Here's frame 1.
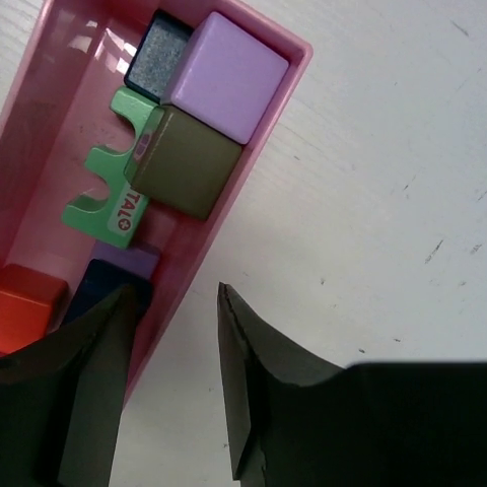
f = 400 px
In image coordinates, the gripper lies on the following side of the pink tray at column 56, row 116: right.
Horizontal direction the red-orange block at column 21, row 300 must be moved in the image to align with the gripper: right.
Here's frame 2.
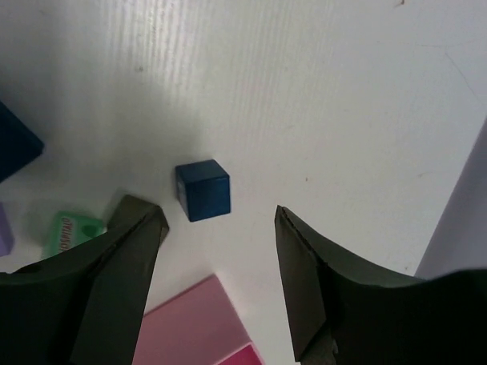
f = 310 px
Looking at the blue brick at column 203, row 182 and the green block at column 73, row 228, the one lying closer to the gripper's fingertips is the blue brick.
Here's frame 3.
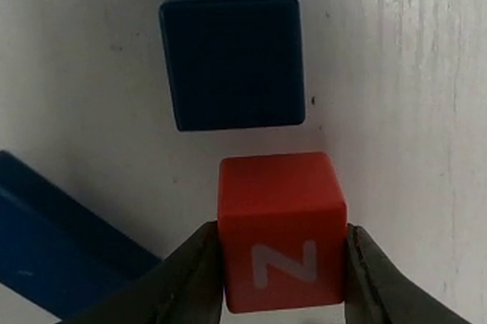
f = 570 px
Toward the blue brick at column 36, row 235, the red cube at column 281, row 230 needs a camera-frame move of 7cm left, 0cm down and 3cm forward.
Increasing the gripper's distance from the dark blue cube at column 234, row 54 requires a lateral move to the right.
